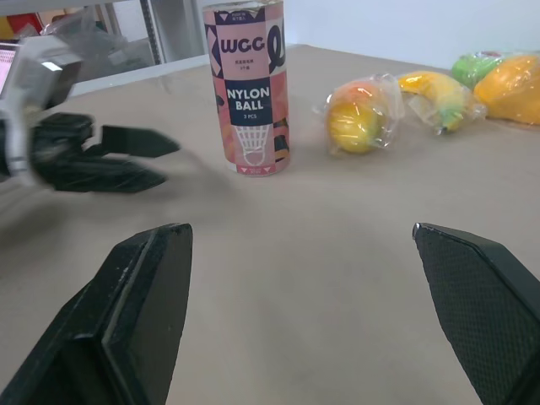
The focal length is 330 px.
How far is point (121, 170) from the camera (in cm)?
27.4
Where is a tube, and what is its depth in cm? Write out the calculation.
Position in the image: (252, 86)
Edges: (214, 90), (287, 86)
Apparent size = sqrt((287 - 214)^2 + (90 - 86)^2) = 73 px
Physical size ≈ 6.5 cm
Depth = focal length * physical size / apparent size = 330 * 6.5 / 73 = 29.4 cm
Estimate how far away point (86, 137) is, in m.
0.28
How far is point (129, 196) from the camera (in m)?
0.31
